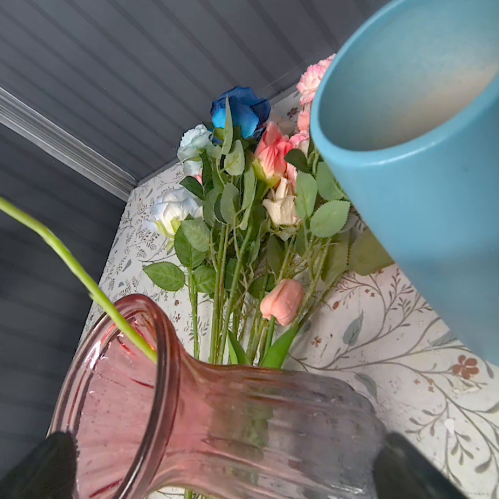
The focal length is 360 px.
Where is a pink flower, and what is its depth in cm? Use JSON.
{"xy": [278, 306], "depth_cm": 34.0}
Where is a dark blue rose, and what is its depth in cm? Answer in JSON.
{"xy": [250, 109], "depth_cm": 39.0}
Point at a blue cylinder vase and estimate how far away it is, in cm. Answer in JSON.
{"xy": [455, 140], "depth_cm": 10.1}
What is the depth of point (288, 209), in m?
0.397
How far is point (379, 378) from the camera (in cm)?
29.8
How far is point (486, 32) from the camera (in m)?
0.124
